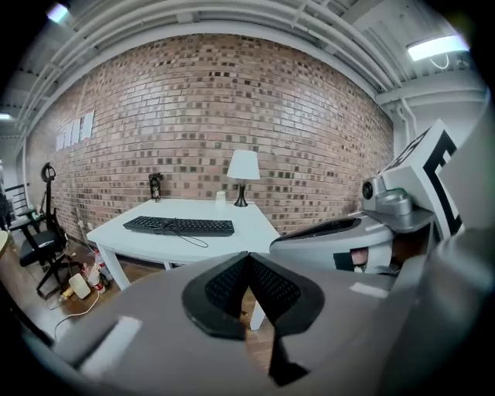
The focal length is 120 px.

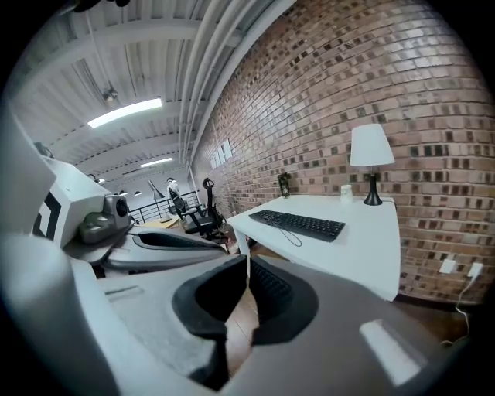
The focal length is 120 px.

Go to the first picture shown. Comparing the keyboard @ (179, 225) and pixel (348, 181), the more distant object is pixel (348, 181).
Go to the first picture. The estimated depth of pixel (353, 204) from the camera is 1.182 m.
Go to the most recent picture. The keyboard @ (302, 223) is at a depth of 0.417 m.
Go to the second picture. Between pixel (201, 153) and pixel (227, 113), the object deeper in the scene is pixel (201, 153).
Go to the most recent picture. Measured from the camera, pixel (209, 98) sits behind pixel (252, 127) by 0.698 m.
